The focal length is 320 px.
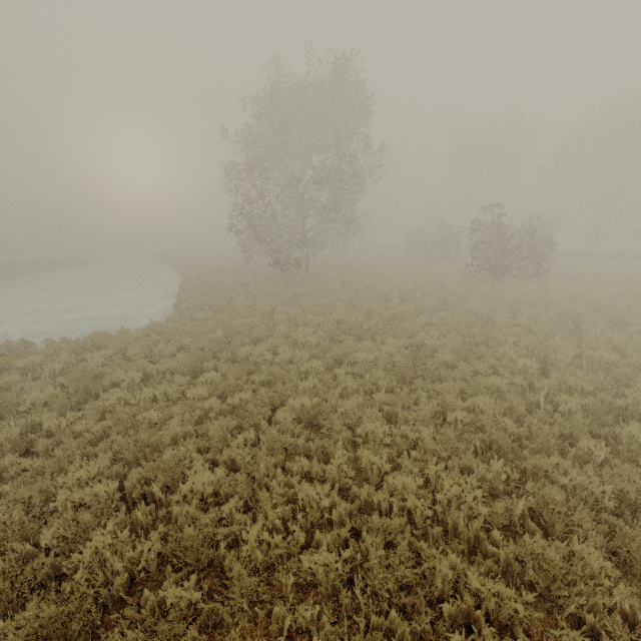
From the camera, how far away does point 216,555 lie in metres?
4.32

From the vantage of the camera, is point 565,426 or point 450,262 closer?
point 565,426

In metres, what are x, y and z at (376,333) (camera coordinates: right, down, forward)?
(2.10, 0.47, 12.13)

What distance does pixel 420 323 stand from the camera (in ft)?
41.7

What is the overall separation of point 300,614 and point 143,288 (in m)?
27.0

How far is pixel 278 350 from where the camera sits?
1015 centimetres

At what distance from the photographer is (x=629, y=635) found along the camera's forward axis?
9.91ft

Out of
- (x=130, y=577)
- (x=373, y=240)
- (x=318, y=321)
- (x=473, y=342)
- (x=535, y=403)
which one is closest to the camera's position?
(x=130, y=577)

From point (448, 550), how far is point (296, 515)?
2213mm

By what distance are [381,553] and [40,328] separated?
62.9ft

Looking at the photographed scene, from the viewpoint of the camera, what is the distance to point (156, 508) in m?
5.26

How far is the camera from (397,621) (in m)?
3.40

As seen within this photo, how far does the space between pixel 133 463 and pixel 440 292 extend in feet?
52.1

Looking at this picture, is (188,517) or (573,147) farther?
(573,147)

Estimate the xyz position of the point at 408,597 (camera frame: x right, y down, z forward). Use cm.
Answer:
(105, 330, 382)

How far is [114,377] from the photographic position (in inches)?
364

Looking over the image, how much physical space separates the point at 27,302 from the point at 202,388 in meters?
22.5

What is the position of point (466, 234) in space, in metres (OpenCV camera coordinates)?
(13.55, -7.96, 29.80)

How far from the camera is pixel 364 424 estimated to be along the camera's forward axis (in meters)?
6.43

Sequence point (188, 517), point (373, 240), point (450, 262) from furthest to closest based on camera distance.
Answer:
point (373, 240) > point (450, 262) > point (188, 517)

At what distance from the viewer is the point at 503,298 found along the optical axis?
53.8 feet

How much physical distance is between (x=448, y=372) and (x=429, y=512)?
15.3 ft

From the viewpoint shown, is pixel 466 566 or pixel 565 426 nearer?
pixel 466 566
